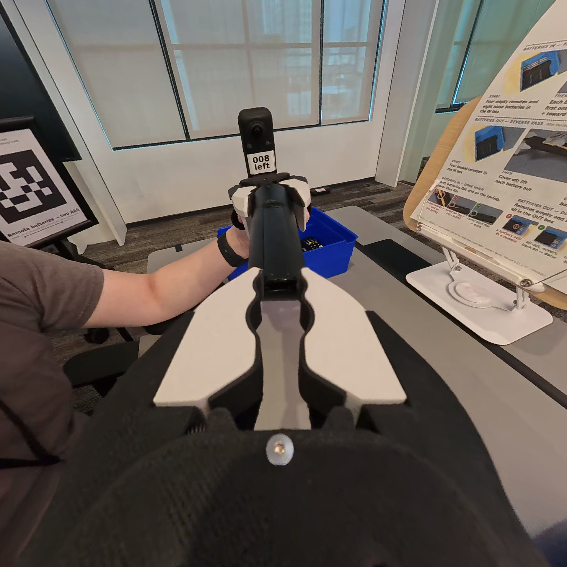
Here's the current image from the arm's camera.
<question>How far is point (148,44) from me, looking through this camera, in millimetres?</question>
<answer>2013 millimetres</answer>
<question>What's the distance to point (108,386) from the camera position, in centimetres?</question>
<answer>58.1 centimetres</answer>
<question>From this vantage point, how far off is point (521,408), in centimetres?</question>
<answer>33.6 centimetres</answer>
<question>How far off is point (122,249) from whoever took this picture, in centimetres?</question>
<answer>226.6 centimetres</answer>
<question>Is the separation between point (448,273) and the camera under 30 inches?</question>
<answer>Yes</answer>
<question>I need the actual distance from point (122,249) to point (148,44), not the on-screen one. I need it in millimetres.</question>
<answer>1761 millimetres</answer>
